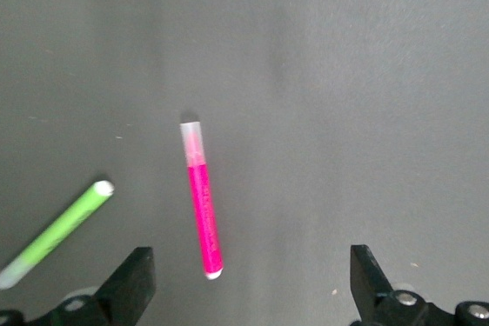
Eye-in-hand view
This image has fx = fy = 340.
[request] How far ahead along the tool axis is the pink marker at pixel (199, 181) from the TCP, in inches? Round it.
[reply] 5
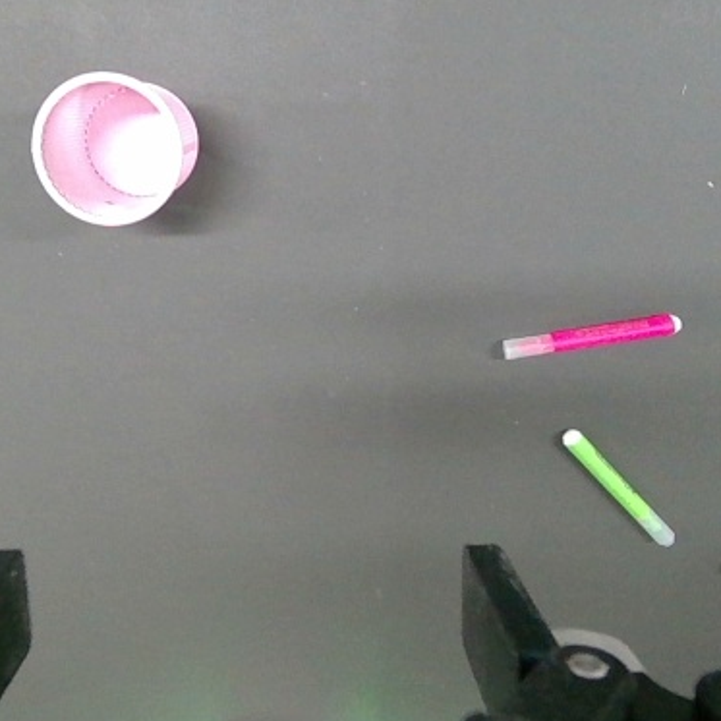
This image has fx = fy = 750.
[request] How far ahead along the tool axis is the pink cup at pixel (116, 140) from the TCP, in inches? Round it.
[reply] 15
